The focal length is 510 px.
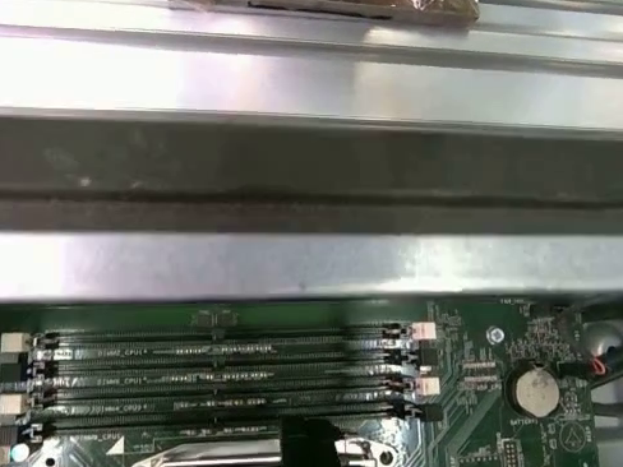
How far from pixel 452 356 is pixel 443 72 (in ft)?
0.477

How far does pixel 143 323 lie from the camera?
0.188 m

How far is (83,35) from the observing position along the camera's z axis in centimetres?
23.0

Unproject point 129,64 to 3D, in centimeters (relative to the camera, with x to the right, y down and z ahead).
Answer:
(-8.5, -7.9, 23.2)

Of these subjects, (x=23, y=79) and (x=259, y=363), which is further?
(x=23, y=79)

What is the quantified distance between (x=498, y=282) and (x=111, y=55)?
0.197 m

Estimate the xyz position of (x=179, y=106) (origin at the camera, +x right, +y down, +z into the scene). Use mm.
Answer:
(-62, -59, 233)

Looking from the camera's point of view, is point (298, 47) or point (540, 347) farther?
point (298, 47)

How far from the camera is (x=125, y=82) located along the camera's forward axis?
23.0 centimetres

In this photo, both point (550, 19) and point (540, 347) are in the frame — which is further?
point (550, 19)

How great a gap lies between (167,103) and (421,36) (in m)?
0.135

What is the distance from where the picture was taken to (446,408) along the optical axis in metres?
0.210

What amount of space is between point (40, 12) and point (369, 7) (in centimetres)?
15.7

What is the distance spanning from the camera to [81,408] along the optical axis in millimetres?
177

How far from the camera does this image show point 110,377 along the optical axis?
181 mm

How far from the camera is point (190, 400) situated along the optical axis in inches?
7.35

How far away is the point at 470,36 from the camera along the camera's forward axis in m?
0.274

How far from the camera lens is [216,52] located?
0.243 meters

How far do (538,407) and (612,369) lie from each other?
0.053m

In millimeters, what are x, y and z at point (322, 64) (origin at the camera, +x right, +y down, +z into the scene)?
(5, -84, 255)

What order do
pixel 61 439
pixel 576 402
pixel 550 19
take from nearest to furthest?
pixel 61 439, pixel 576 402, pixel 550 19

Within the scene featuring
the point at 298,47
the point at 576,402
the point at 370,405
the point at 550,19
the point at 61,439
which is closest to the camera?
the point at 61,439

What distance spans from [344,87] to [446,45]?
6.2cm
